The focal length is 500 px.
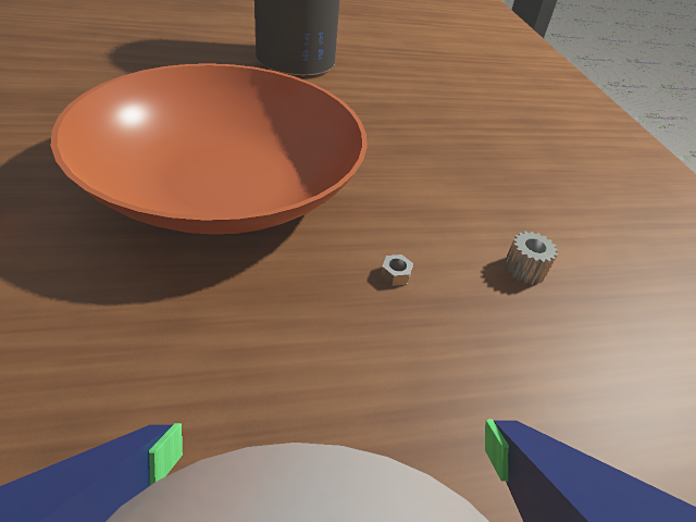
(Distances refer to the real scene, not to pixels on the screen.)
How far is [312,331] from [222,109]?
0.199 m

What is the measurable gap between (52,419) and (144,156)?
180 mm

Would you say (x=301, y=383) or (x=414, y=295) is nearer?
(x=301, y=383)

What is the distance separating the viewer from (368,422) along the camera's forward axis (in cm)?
21.6

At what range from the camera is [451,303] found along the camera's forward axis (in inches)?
10.67

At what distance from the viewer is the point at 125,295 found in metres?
0.255

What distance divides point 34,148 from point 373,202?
22.3 cm

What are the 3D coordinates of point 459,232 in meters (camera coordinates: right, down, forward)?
(0.072, -0.019, 0.317)

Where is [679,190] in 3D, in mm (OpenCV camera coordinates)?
(266, -56, 383)

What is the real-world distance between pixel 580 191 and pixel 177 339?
30.0 centimetres

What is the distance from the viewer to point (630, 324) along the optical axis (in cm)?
27.2

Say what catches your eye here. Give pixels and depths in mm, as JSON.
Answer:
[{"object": "nut", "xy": [399, 265], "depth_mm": 284}, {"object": "can", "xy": [296, 36], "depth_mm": 426}, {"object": "bowl", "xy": [209, 147], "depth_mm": 350}, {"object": "gear", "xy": [529, 261], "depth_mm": 278}]

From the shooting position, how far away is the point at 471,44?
0.571 metres

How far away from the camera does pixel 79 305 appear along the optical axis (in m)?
0.248

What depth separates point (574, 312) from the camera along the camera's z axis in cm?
27.5

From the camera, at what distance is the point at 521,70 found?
1.741 ft
